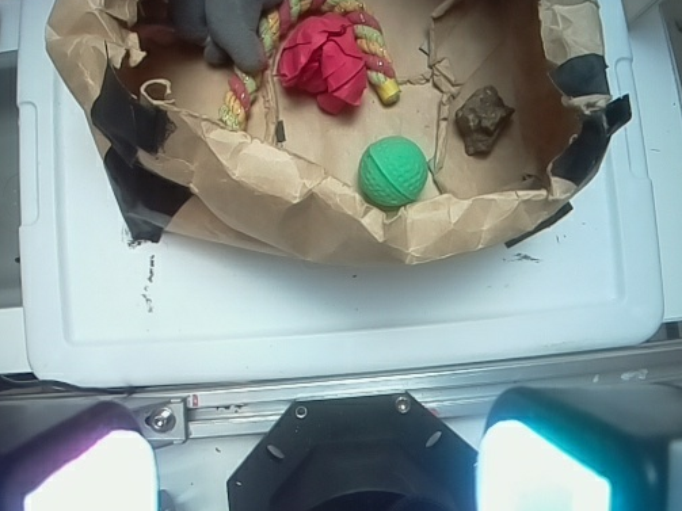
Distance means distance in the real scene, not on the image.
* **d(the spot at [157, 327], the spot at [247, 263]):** 0.069 m
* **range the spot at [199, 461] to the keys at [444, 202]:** not in this picture
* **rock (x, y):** [486, 121]
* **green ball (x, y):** [395, 172]
